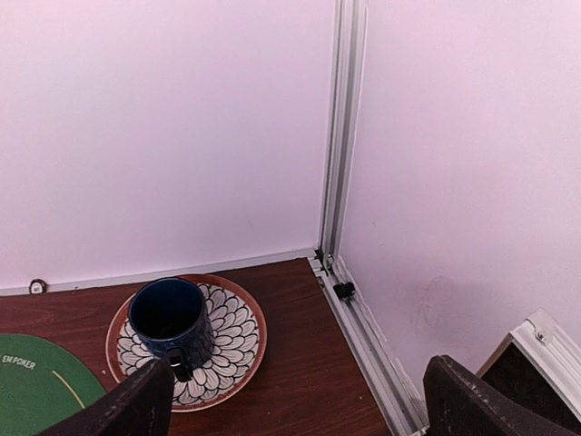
(1) Is the patterned saucer at pixel x=237, y=318 positioned to the left or right of the gripper in this frame?
[A] right
[B] left
Solution: B
(2) If the gripper moves 0.1 m in the direction it points, is it still short of the patterned saucer at pixel x=237, y=318, or not?
[A] No
[B] Yes
Solution: B
